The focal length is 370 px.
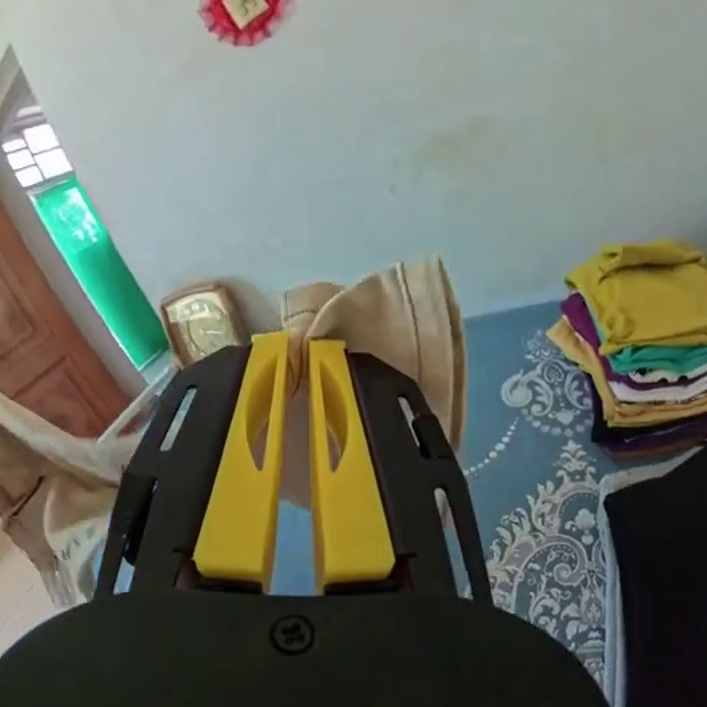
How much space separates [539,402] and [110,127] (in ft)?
5.84

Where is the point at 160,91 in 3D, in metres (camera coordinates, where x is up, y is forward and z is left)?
(0.961, 1.043, 0.664)

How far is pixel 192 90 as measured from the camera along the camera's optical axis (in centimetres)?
102.3

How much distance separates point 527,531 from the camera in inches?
23.52

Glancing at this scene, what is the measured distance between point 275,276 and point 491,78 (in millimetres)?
956

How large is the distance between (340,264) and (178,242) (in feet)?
2.25

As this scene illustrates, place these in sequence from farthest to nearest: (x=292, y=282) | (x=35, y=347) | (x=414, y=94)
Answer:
(x=35, y=347), (x=292, y=282), (x=414, y=94)

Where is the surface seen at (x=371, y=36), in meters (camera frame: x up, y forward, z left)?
(0.884, 0.841, -0.086)

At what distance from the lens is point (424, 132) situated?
0.96 m

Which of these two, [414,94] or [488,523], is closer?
[488,523]

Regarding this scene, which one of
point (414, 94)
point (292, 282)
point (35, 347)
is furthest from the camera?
point (35, 347)

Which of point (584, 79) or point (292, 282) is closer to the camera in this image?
point (584, 79)

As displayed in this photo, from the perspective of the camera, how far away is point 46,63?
1.02 meters

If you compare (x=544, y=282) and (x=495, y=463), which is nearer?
(x=495, y=463)

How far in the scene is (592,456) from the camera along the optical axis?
0.66 meters

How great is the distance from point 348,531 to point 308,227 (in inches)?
48.27

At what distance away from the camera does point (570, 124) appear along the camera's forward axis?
2.728 ft

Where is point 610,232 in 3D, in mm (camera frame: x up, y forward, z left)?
(345, 952, -771)

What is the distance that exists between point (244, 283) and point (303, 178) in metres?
0.47

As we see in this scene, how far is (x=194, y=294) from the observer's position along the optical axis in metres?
1.41

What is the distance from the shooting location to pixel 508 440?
77.7 cm

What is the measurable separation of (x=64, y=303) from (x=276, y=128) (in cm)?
211.2

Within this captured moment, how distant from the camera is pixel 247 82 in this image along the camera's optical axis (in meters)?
0.98
